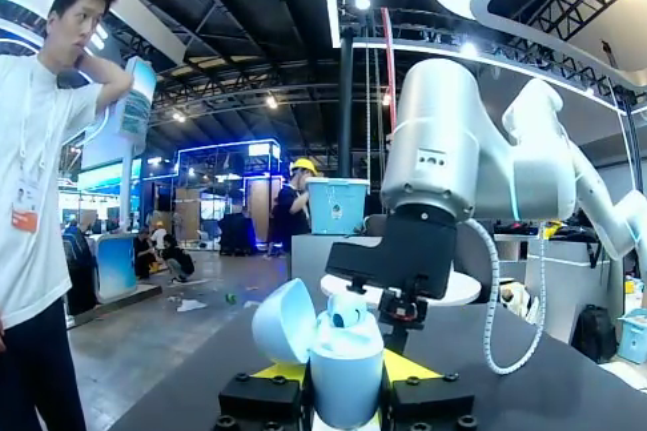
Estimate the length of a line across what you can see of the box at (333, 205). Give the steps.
Real size ~ 31.0 cm
Edge pixels: (309, 205), (364, 207)
Size in pixels = sqrt((364 - 309)**2 + (207 - 205)**2) = 55 px
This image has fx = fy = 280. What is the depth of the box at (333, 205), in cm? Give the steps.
Distance = focal length * real size / size in pixels = 280 * 31.0 / 55 = 157.8 cm
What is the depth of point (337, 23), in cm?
237.5
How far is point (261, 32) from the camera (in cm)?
343.6
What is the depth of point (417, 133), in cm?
24.8
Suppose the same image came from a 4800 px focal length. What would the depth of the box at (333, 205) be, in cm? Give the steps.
Distance = focal length * real size / size in pixels = 4800 * 31.0 / 55 = 2705.5 cm
